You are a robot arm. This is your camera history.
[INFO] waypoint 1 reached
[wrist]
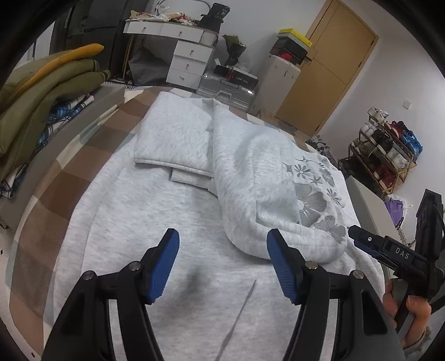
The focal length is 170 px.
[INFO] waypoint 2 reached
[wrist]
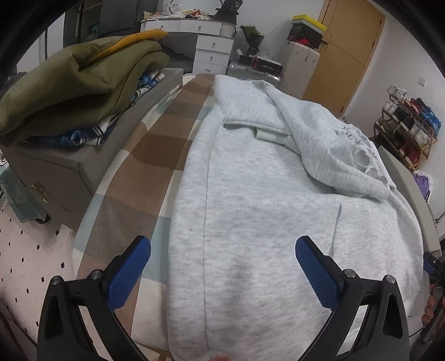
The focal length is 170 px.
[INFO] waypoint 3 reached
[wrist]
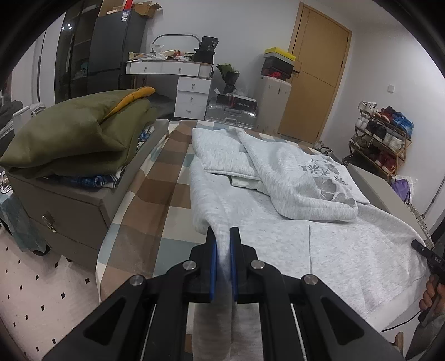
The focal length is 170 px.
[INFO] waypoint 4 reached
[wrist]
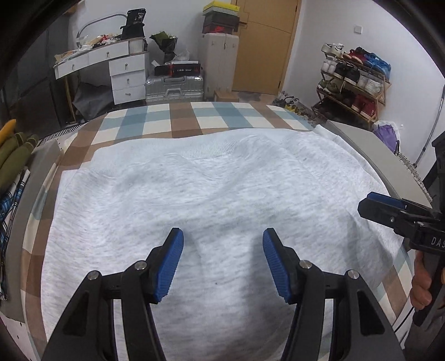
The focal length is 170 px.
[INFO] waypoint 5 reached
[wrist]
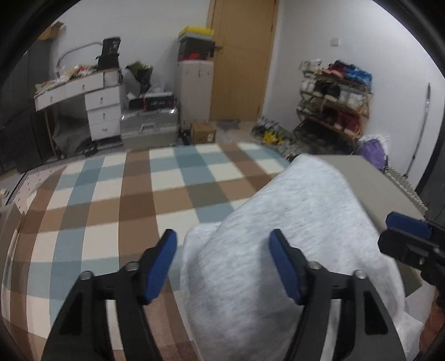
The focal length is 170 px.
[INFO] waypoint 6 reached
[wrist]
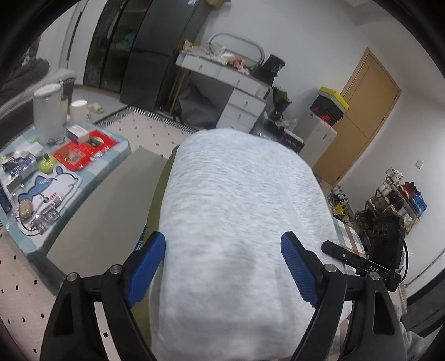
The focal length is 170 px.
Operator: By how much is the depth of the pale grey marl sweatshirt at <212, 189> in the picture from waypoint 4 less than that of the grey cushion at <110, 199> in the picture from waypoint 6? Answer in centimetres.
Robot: 13.5
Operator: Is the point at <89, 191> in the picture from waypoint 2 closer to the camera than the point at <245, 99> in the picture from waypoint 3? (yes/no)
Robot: yes
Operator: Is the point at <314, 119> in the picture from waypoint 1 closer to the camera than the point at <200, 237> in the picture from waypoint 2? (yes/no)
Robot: no
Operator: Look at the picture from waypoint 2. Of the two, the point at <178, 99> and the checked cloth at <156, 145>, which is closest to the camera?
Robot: checked cloth at <156, 145>
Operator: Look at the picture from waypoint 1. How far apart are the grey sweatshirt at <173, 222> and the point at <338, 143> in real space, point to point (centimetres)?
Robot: 235.9
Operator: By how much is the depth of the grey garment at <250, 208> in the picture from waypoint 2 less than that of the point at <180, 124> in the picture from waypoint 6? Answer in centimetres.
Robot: 147.9
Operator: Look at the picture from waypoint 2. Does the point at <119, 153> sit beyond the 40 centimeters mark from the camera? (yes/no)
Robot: no
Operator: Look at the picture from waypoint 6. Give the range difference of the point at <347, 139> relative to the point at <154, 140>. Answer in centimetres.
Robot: 64.1
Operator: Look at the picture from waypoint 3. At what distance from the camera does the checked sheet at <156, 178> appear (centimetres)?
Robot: 29.2
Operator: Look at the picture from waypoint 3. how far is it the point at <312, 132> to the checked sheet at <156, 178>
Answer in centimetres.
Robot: 261.0
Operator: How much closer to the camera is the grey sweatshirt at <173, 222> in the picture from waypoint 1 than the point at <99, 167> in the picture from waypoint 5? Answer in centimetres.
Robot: 17.0
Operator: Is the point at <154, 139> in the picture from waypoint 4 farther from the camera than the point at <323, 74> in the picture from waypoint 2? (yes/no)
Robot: no
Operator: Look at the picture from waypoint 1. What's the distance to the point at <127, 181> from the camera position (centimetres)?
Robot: 16.8
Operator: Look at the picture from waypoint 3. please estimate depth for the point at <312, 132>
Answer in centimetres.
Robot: 225.8
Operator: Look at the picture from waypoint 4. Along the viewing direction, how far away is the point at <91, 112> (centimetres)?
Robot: 120.9
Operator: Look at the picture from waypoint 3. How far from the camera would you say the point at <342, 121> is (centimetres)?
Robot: 183.2
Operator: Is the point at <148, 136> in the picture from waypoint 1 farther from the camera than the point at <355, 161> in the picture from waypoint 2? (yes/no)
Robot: no
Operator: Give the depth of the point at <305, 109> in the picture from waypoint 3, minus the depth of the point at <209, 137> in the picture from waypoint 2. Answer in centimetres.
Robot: 184.6
